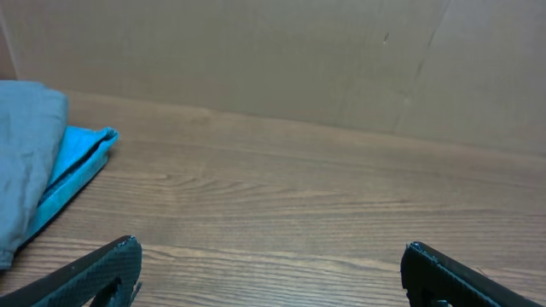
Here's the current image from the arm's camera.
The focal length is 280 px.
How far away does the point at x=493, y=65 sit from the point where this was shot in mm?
608

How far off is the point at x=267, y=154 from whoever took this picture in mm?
484

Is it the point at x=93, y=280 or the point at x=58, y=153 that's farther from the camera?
point at x=58, y=153

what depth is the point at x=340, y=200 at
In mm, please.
409

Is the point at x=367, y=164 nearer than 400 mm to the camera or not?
no

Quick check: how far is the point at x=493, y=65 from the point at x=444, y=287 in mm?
733

